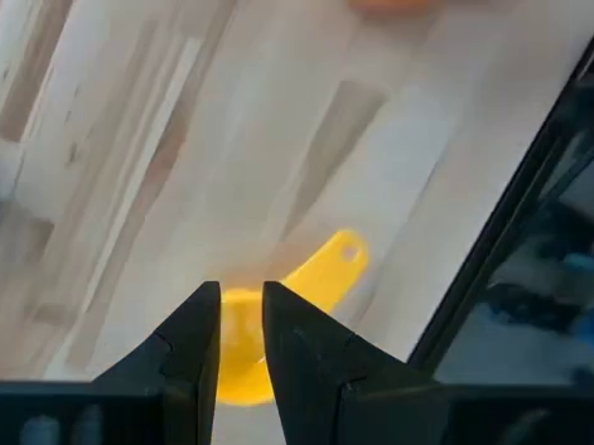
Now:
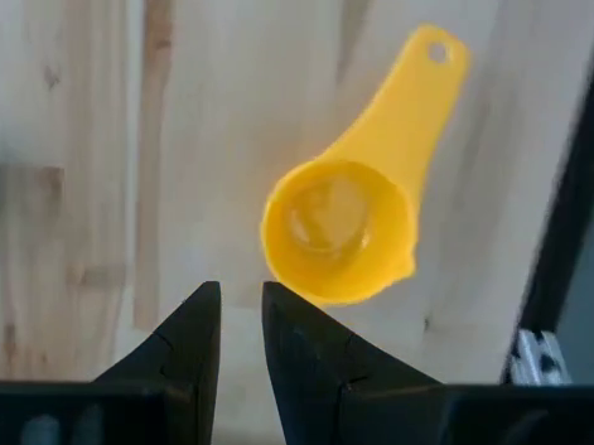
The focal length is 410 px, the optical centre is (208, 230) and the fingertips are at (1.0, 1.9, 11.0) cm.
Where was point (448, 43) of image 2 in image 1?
[358, 246]
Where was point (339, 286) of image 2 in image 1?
[243, 388]
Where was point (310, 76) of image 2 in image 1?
[264, 227]
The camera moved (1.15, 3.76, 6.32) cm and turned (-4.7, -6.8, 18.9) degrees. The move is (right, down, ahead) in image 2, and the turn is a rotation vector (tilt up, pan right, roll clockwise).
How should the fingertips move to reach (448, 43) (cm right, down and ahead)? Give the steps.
Match in image 1: (358, 246)
Lens distortion: small
With the camera's turn undone = (358, 246) rotated by (4.7, 6.8, -18.9) degrees = (407, 152)
Parallax in y = 152 - 43 = 109 px
Pixels from centre = 152 - 230 = -78 px
Depth = (focal length * move down - pixels from centre * move ahead) / parallax = (410 * 3.76 - (-78) * 6.32) / 109 = (1541.6 - (-492.96)) / 109 = 2034.56 / 109 = 18.7 cm
Right of the camera: about 11.1 cm
Down from the camera: about -8.6 cm
From the fingertips = (right, down, depth) - fingertips = (11.1, -8.6, 18.7) - (1.0, 1.9, 11.0) = (10.1, -10.5, 7.7) cm
Would closing now pinch that exact spot? no
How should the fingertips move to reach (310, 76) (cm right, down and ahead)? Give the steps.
Match in image 1: (264, 227)
Lens distortion: small
With the camera's turn undone = (264, 227) rotated by (4.7, 6.8, -18.9) degrees = (304, 167)
Parallax in y = 167 - 76 = 91 px
Pixels from centre = 167 - 230 = -63 px
Depth = (focal length * move down - pixels from centre * move ahead) / parallax = (410 * 3.76 - (-63) * 6.32) / 91 = (1541.6 - (-398.16)) / 91 = 1939.76 / 91 = 21.3 cm
Right of the camera = (x - centre x) * depth / focal length = (310 - 208) * 21.3 / 410 = 5.3 cm
Down from the camera = (y - centre y) * depth / focal length = (76 - 230) * 21.3 / 410 = -8.0 cm
From the fingertips = (right, down, depth) - fingertips = (5.3, -8.0, 21.3) - (1.0, 1.9, 11.0) = (4.3, -9.9, 10.3) cm
Would closing now pinch that exact spot? no
